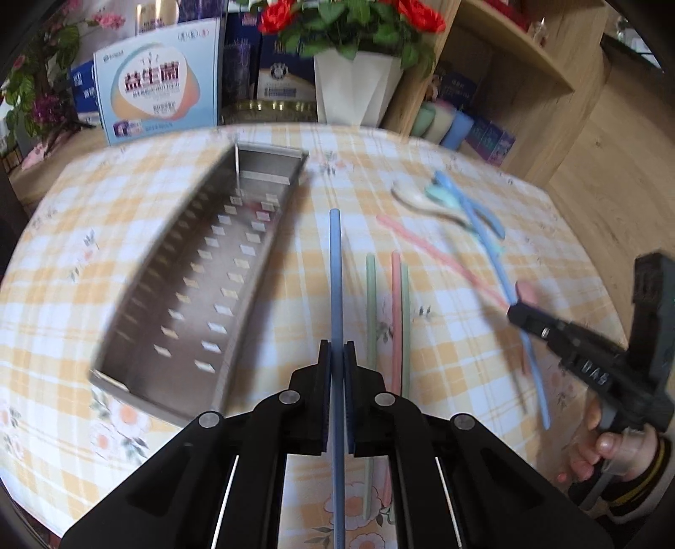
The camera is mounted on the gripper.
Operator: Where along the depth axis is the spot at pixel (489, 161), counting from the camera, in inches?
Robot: 24.0 inches.
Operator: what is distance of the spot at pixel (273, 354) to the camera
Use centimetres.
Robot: 18.1 centimetres.
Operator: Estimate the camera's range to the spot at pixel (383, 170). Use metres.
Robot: 0.364 metres.
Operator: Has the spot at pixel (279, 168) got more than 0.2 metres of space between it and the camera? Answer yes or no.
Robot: Yes.
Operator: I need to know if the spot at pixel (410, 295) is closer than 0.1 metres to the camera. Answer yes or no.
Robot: No.
